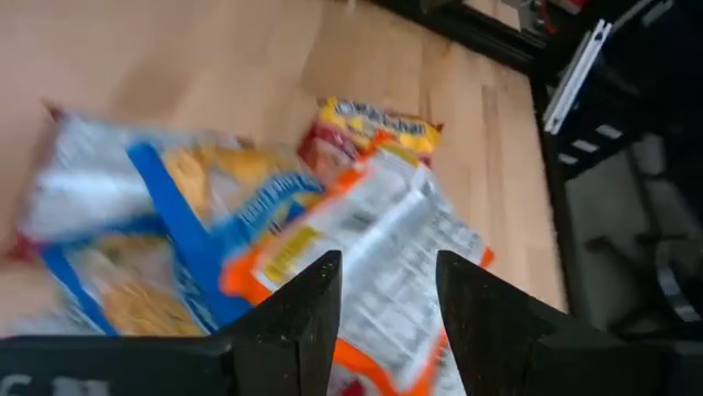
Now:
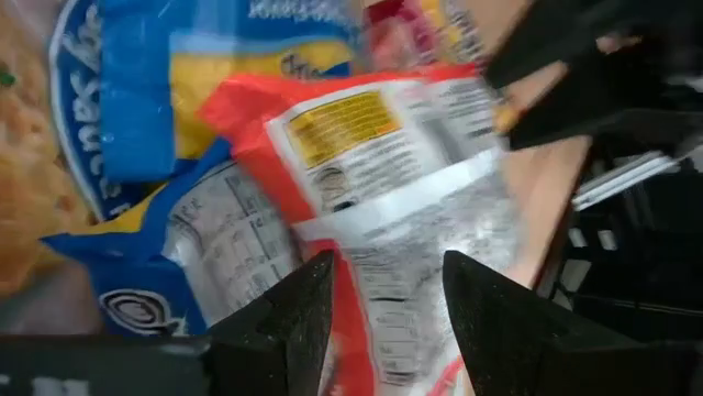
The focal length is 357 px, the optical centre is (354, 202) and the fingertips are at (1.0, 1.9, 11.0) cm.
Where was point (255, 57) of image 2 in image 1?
[257, 237]
